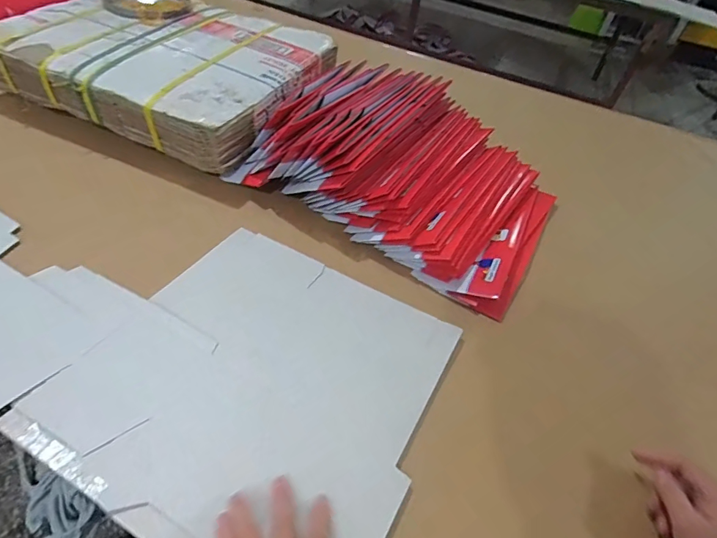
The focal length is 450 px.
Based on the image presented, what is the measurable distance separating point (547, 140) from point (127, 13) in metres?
1.035

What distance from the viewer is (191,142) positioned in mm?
705

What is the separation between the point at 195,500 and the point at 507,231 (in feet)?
1.856

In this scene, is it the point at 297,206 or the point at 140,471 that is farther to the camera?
the point at 297,206

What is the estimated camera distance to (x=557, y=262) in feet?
2.829

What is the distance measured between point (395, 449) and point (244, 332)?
0.220m

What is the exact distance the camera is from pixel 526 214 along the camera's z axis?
764 millimetres

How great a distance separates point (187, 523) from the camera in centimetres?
39.9

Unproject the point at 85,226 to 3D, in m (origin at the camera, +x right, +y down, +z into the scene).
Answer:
(-0.389, -0.061, 0.644)

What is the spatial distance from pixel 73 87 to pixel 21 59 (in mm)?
100

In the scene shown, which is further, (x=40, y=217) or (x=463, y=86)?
(x=463, y=86)

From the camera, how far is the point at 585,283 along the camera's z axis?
83.5cm

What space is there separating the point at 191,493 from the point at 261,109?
1.916 feet

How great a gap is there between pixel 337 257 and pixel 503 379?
0.934 ft

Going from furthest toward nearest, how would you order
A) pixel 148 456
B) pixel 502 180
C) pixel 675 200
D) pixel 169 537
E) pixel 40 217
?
pixel 675 200 → pixel 502 180 → pixel 40 217 → pixel 148 456 → pixel 169 537

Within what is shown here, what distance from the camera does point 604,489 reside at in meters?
0.474

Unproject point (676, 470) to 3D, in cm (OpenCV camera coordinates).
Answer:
(31.9, 20.1, 45.3)

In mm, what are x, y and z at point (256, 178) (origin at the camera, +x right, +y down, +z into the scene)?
(-164, -145, 726)

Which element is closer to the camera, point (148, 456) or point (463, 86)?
point (148, 456)

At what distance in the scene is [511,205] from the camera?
0.755 metres

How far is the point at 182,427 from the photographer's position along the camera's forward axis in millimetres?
459

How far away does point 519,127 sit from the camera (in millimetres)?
1280

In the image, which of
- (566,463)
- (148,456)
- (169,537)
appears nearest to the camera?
(169,537)
